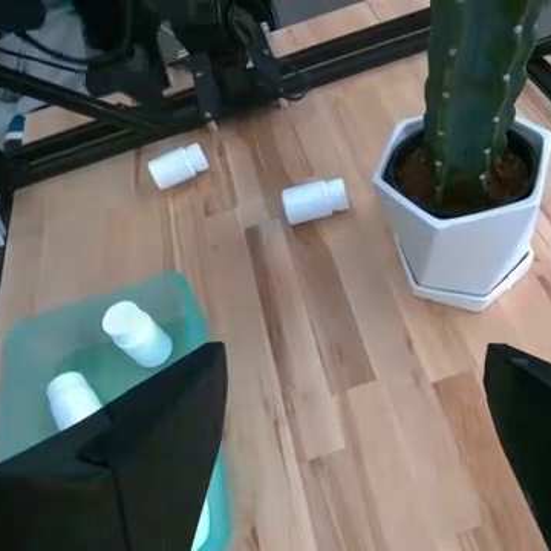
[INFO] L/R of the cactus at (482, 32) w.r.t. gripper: Right.
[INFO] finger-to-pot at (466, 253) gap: 30.6 centimeters.
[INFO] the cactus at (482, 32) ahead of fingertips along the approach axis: 22.1 centimeters.
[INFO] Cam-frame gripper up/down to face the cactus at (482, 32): Up.
